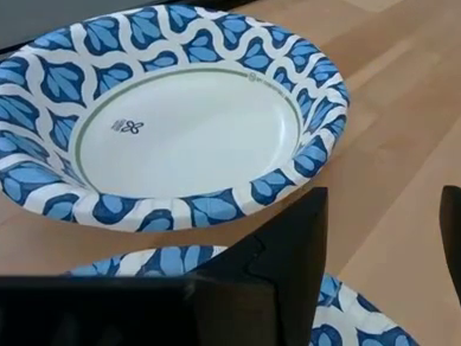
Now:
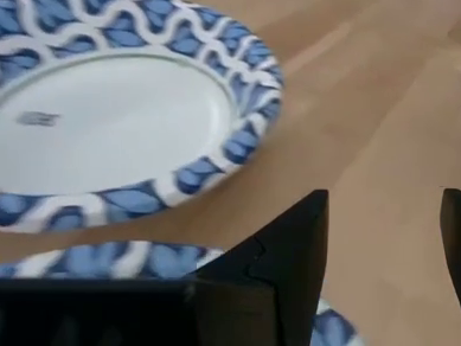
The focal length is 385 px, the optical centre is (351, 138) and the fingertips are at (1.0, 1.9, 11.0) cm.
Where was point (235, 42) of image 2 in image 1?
[303, 59]
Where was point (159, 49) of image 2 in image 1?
[232, 64]
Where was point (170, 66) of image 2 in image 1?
[241, 81]
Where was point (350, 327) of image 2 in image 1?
[416, 344]
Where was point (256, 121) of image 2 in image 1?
[325, 136]
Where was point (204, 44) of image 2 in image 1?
[274, 60]
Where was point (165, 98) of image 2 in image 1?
[237, 111]
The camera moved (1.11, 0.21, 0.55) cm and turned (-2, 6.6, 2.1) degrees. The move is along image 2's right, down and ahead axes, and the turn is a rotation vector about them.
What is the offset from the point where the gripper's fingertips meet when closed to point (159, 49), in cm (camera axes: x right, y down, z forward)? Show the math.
Match in image 1: (232, 64)
Lens distortion: small, but the parallax is too slight for a reliable depth
Depth by eye: about 26.1 cm
Right of the camera = (x - centre x) * depth / focal length = (159 - 351) * 26.1 / 385 = -13.0 cm
Down from the camera = (y - centre y) * depth / focal length = (49 - 138) * 26.1 / 385 = -6.0 cm
From the fingertips = (right, down, depth) - fingertips = (-13.0, -6.0, 26.1) - (1.0, 1.9, 11.0) = (-14.0, -7.9, 15.1) cm
If I closed now, would that point be between the fingertips? no
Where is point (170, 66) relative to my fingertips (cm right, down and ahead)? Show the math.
Match in image 1: (241, 81)
Lens distortion: small, but the parallax is too slight for a reliable depth
Depth by eye: about 26.1 cm
Right of the camera = (x - centre x) * depth / focal length = (170 - 351) * 26.1 / 385 = -12.3 cm
Down from the camera = (y - centre y) * depth / focal length = (66 - 138) * 26.1 / 385 = -4.9 cm
From the fingertips = (right, down, depth) - fingertips = (-12.3, -4.9, 26.1) - (1.0, 1.9, 11.0) = (-13.3, -6.8, 15.1) cm
If I closed now, would that point be between the fingertips? no
